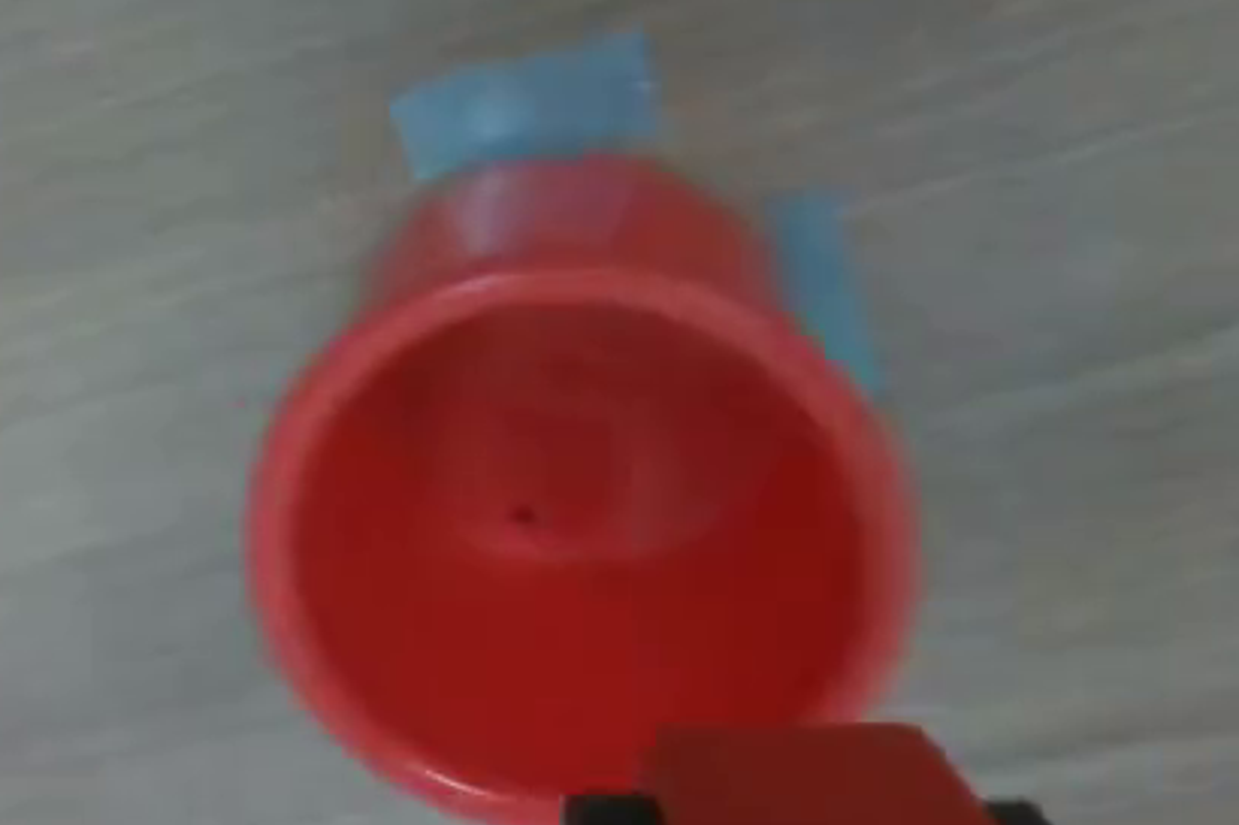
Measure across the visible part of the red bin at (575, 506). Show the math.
Physical size ~ 9.1 cm
Edges: (255, 596), (841, 375)
Size in pixels = sqrt((841 - 255)**2 + (596 - 375)**2) = 626 px
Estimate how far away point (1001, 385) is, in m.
0.33
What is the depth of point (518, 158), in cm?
32.0
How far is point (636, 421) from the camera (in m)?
0.33
